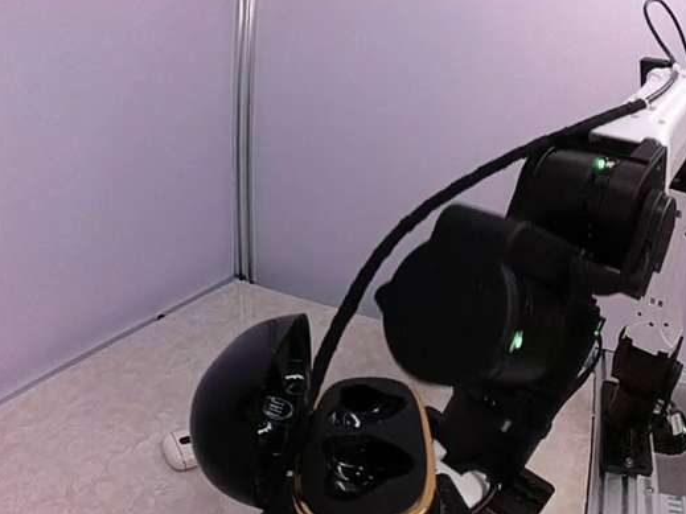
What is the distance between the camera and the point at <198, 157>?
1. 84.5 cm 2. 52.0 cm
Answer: 1
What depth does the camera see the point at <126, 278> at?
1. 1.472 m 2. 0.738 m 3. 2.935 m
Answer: 2
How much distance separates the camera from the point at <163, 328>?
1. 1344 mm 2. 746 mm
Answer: 2
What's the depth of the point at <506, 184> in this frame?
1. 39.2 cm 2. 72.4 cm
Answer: 2
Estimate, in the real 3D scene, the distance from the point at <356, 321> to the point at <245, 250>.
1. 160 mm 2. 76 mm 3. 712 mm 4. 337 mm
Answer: 4
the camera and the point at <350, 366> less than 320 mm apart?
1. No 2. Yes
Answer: 1
